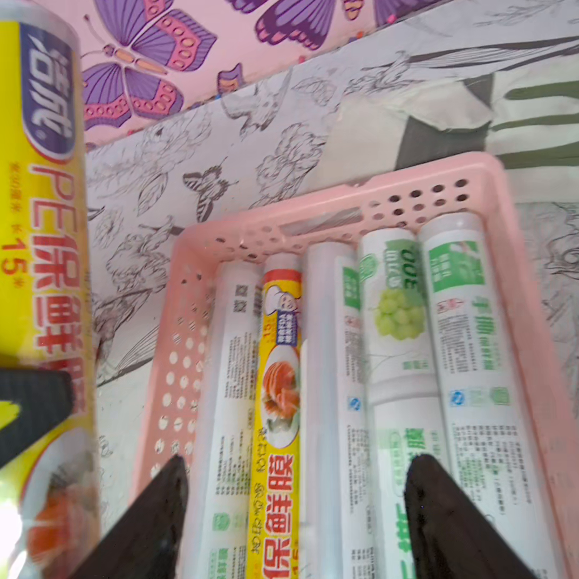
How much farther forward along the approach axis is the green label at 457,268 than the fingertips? 15.6 centimetres.
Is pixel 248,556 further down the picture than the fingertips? Yes.
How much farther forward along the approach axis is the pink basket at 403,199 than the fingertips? 19.4 centimetres.
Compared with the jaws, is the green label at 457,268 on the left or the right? Right.
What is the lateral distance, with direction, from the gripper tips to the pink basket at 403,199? Right: 7.3 centimetres.
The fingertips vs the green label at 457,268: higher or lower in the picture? Lower.
